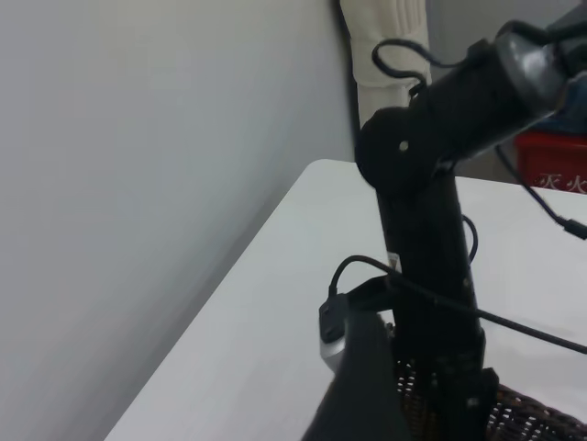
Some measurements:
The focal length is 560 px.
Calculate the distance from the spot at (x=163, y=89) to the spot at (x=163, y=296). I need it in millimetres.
306
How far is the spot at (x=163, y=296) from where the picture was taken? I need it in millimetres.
857
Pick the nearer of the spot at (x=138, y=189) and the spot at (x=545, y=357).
spot at (x=545, y=357)
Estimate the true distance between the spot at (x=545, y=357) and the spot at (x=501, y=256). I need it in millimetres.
149
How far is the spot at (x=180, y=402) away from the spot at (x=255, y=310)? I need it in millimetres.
153
